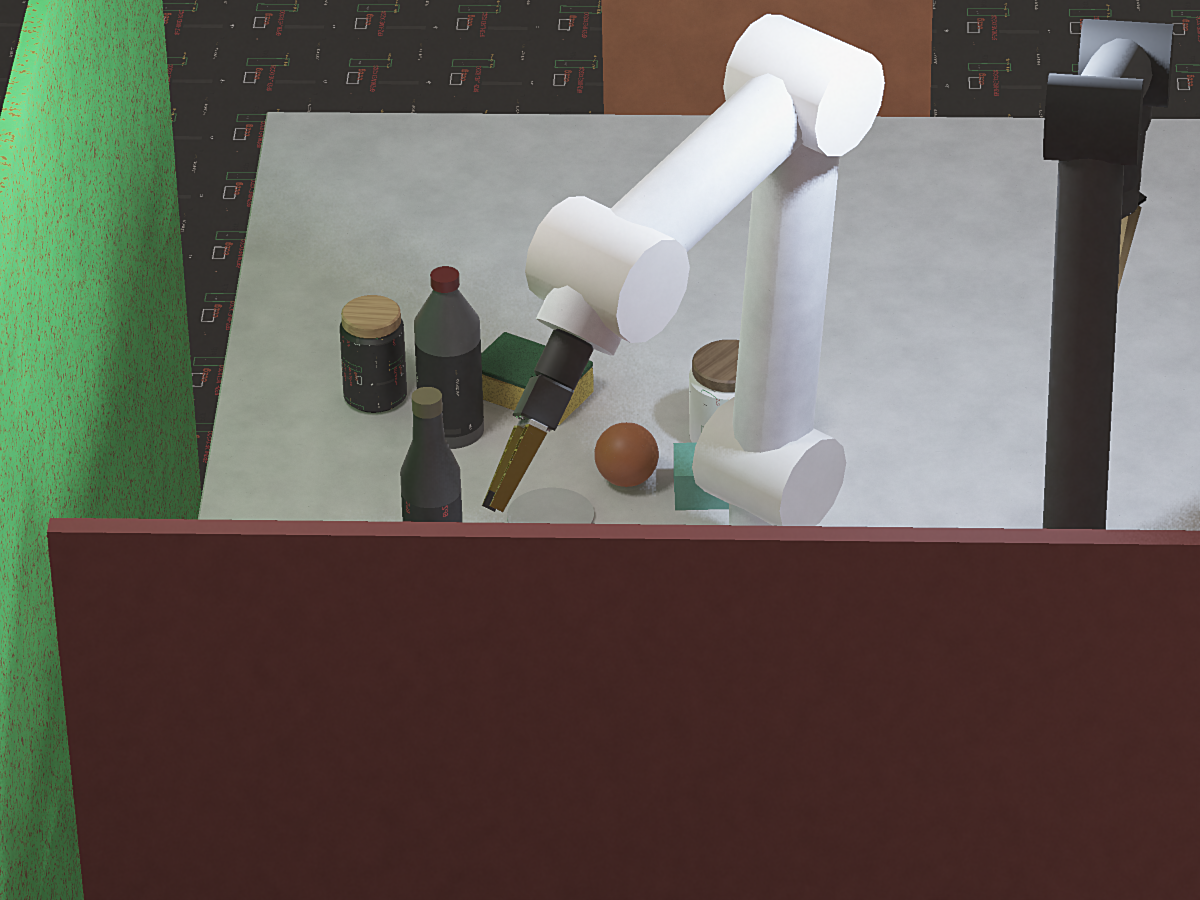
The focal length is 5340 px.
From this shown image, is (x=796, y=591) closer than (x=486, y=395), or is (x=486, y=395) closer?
(x=796, y=591)

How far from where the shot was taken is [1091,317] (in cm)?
485.8

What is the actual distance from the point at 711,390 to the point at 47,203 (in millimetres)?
748

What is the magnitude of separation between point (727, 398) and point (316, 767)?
3.219 feet

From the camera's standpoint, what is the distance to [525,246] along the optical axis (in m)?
5.870

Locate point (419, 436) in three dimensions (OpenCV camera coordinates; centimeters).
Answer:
(-17.8, -1.3, 526.9)

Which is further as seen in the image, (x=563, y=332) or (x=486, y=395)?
(x=486, y=395)

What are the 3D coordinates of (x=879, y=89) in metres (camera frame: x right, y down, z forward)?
(0.265, -0.342, 5.072)

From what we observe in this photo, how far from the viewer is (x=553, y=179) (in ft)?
19.605

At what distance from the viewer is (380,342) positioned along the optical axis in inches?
219.21

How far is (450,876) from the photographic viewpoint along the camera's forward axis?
472.1cm

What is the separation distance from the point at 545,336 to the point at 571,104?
2144 millimetres

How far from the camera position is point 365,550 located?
14.789 ft

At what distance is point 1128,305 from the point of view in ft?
18.891

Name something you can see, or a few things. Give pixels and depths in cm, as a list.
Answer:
- bottle [451,357]: 550.2 cm
- jar [373,354]: 557.4 cm

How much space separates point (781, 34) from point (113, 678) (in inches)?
37.31

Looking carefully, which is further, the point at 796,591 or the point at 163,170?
the point at 163,170

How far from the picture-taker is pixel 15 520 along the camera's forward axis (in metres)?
4.997
